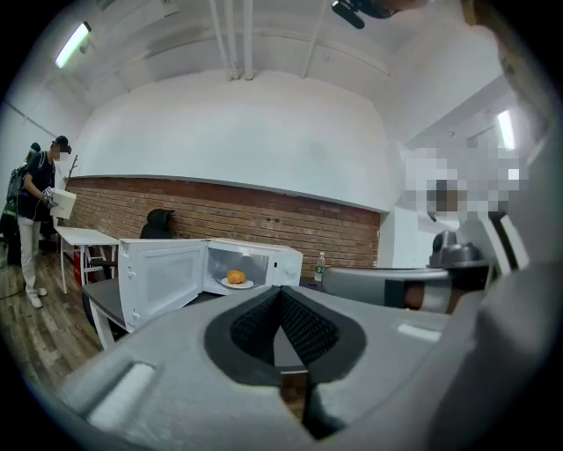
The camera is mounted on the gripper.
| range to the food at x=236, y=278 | 58.4 centimetres |
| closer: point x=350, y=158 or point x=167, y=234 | Point x=167, y=234 |
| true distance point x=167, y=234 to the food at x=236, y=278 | 79.4 centimetres |
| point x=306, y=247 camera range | 111.1 centimetres |
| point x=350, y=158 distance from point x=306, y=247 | 93.3 centimetres |
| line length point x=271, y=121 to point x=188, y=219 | 115.3 centimetres |
